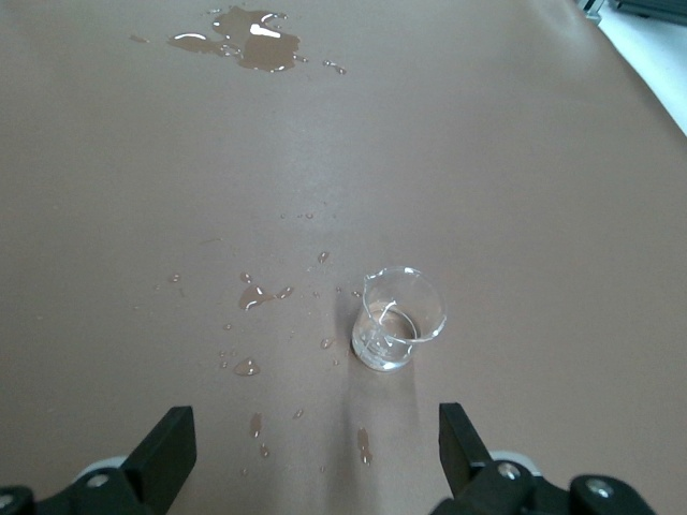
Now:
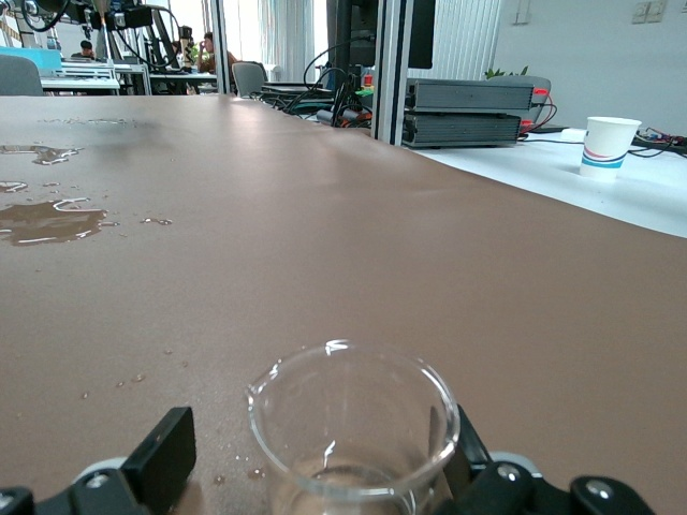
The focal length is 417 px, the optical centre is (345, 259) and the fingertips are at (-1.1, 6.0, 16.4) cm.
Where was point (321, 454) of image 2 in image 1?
[387, 305]
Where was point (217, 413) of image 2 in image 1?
[345, 254]
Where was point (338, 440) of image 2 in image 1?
[397, 301]
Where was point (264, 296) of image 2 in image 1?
[393, 180]
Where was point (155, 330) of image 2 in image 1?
[321, 182]
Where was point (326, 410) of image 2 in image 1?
[396, 289]
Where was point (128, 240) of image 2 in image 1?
[312, 84]
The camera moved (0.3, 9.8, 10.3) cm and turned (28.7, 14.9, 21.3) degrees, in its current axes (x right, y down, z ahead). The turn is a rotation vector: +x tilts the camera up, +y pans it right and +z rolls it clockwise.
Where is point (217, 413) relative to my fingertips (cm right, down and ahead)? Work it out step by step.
In image 1: (345, 254)
Lens distortion: small
Without the rotation = (345, 254) rotated by (-28.7, -14.9, -21.3) degrees = (269, 504)
Disparity in y = 504 - 413 = 91 px
Pixels from centre = 504 - 259 = 245 px
Depth = (focal length × move down - pixels from centre × move ahead) / disparity = (417 × 9.8 - 245 × 10.3) / 91 = (4086.6 - 2523.5) / 91 = 1563.1 / 91 = 17.2 cm
Right of the camera = (x - centre x) × depth / focal length = (217 - 345) × 17.2 / 417 = -5.3 cm
Down from the camera = (y - centre y) × depth / focal length = (413 - 259) × 17.2 / 417 = 6.4 cm
From the fingertips = (right, down, depth) - fingertips = (-5.3, 6.4, 17.2) - (-1.1, 6.0, 16.4) = (-4.2, 0.4, 0.8) cm
Would the fingertips close on that exact spot? maybe
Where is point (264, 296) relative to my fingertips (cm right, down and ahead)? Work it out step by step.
In image 1: (393, 180)
Lens distortion: small
Without the rotation = (393, 180) rotated by (-28.7, -14.9, -21.3) degrees = (291, 399)
Disparity in y = 399 - 296 = 103 px
Pixels from centre = 399 - 259 = 140 px
Depth = (focal length × move down - pixels from centre × move ahead) / disparity = (417 × 9.8 - 140 × 10.3) / 103 = (4086.6 - 1442) / 103 = 2644.6 / 103 = 25.7 cm
Right of the camera = (x - centre x) × depth / focal length = (264 - 345) × 25.7 / 417 = -5.0 cm
Down from the camera = (y - centre y) × depth / focal length = (296 - 259) × 25.7 / 417 = 2.3 cm
From the fingertips = (right, down, depth) - fingertips = (-5.0, 2.3, 25.7) - (-1.1, 6.0, 16.4) = (-3.9, -3.7, 9.3) cm
Would the fingertips close on that exact spot? no
